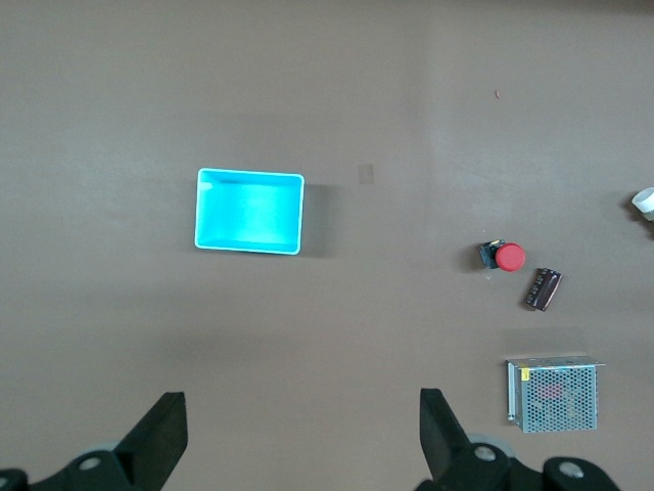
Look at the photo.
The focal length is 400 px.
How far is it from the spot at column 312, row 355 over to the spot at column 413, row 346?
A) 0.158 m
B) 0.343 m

A)

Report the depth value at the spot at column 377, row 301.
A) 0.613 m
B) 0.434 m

A)

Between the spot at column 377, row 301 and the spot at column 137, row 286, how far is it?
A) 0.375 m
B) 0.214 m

A)

